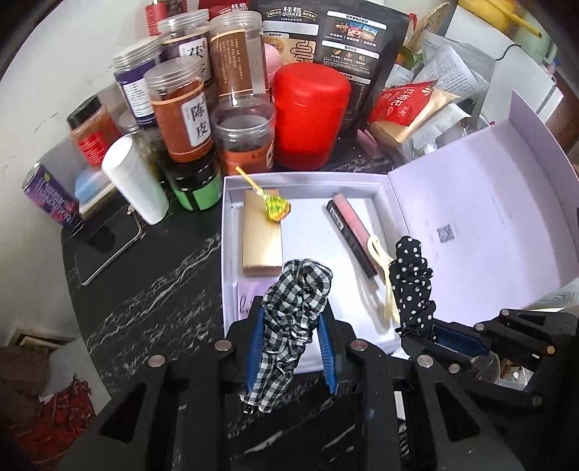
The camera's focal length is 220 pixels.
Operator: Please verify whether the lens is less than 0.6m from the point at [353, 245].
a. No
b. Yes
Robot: b
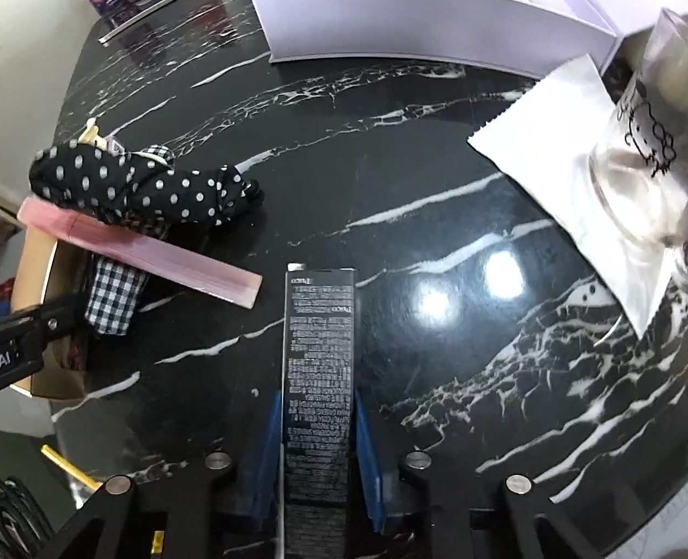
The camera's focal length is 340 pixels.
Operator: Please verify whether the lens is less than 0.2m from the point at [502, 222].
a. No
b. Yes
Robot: b
